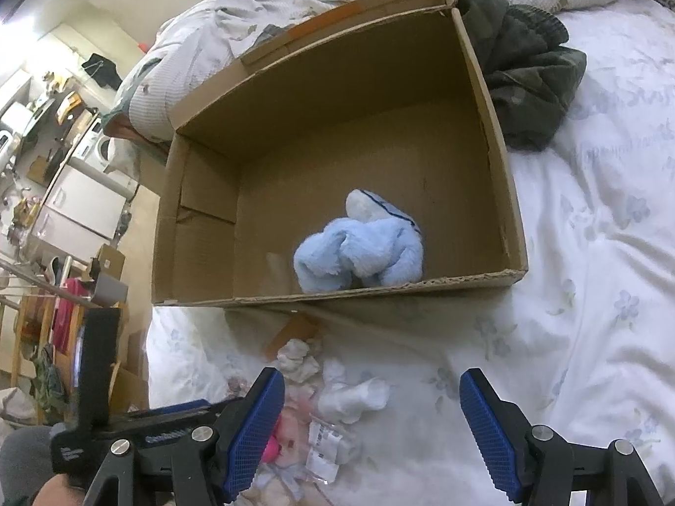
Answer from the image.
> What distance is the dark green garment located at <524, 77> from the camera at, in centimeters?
~18.0 centimeters
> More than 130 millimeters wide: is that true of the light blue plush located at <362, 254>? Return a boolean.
false
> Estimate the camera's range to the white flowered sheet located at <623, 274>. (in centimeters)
~16.4 centimeters
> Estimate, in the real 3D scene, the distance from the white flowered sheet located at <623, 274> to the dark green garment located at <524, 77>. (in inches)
~6.9 inches
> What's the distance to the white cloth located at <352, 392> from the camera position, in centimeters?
~17.0 centimeters
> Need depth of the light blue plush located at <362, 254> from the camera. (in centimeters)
~17.3 centimeters
